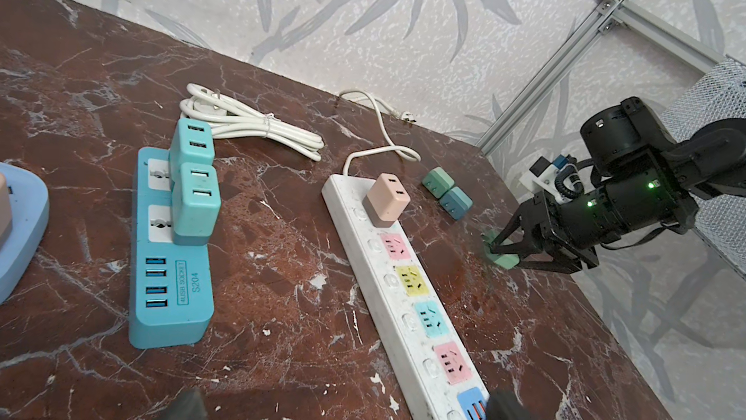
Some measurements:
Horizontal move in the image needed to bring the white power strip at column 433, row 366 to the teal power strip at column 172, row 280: left.
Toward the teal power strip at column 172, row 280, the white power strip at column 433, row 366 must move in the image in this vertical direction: up.
